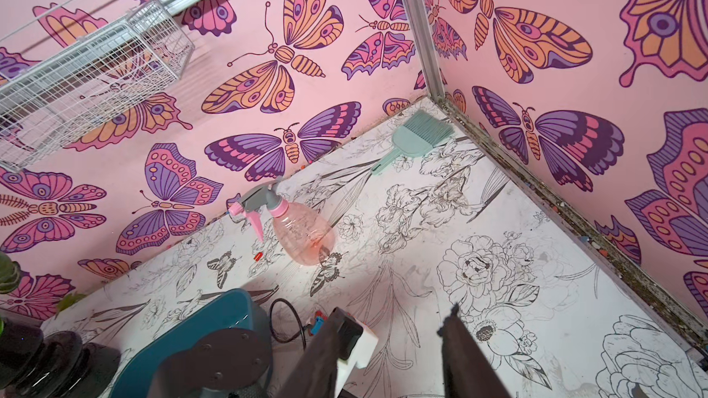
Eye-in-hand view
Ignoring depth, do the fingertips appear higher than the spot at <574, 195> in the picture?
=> No
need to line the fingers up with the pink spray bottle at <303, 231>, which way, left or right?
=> Left
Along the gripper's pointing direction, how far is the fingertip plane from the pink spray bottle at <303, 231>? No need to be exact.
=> ~13 inches
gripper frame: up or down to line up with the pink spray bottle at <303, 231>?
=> Down
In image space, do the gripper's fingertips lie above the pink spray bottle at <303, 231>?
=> No
